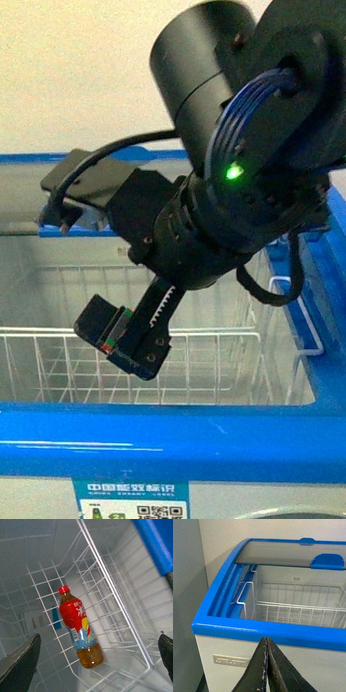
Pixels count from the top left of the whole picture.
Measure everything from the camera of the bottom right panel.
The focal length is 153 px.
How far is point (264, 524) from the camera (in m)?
0.670
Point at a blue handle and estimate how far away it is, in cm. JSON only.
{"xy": [327, 561], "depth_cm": 37.6}
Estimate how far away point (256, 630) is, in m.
0.234
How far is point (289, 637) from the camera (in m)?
0.227
